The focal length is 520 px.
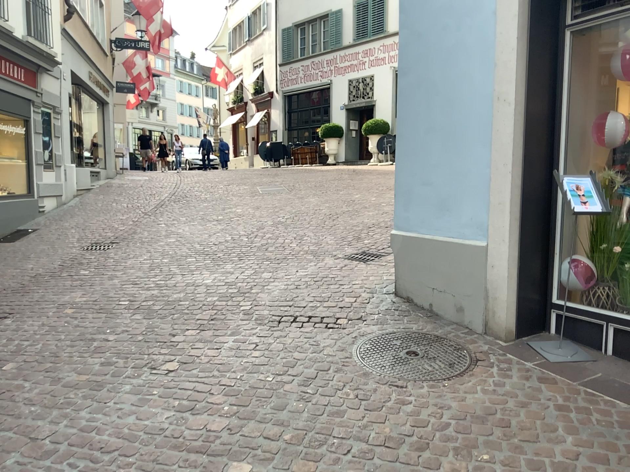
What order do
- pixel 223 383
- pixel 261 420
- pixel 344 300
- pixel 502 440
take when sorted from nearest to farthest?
pixel 502 440
pixel 261 420
pixel 223 383
pixel 344 300

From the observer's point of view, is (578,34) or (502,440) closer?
(502,440)

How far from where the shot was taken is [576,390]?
9.00ft

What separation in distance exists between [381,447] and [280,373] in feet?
3.05

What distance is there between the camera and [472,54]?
3.51 m

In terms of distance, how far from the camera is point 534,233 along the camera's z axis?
3518 millimetres

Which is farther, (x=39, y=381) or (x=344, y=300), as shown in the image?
(x=344, y=300)

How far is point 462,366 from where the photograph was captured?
312cm

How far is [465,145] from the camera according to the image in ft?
11.9

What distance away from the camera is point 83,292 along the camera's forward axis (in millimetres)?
4980

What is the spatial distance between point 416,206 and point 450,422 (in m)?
1.96

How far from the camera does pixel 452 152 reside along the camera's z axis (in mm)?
3740

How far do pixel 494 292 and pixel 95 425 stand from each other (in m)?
2.52

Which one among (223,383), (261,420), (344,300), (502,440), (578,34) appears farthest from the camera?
(344,300)

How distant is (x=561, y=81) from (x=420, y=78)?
97cm

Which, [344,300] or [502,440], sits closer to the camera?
[502,440]

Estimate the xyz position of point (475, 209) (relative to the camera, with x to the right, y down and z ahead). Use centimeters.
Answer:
(113, -19, 357)

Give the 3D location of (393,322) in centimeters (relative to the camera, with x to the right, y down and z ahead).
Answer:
(62, 63, 386)

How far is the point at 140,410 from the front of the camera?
2715mm

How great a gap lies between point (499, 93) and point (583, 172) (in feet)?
3.49

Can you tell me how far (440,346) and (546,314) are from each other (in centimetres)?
86

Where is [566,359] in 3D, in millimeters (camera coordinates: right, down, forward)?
(1569, 752, 3201)

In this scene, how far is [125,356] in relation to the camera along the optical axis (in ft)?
11.2
